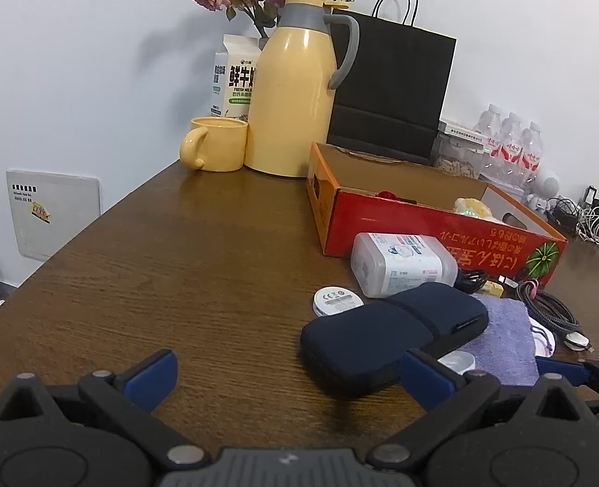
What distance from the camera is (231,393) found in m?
0.190

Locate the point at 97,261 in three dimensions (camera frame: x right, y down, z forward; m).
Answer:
(-0.182, 0.014, 0.280)

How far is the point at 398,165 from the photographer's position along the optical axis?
541mm

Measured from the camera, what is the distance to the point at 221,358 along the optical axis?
0.214 meters

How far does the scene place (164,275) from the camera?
0.283 m

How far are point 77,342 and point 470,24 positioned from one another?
914 millimetres

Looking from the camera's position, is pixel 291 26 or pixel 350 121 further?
pixel 350 121

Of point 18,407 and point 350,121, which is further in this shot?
point 350,121

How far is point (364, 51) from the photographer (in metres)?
0.611

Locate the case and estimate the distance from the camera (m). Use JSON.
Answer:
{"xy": [391, 327], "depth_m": 0.208}

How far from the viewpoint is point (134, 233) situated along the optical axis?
0.337 metres

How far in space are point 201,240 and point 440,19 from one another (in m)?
0.730

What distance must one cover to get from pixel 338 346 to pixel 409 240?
16.0cm

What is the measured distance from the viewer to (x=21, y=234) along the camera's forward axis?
38.14 inches

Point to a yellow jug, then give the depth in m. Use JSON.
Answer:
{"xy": [296, 92], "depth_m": 0.513}

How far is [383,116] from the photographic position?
65.7cm

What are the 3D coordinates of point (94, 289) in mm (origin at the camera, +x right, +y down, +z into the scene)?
(-165, 35, 246)

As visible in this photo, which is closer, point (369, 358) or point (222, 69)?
point (369, 358)

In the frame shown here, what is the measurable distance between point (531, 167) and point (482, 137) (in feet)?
0.752
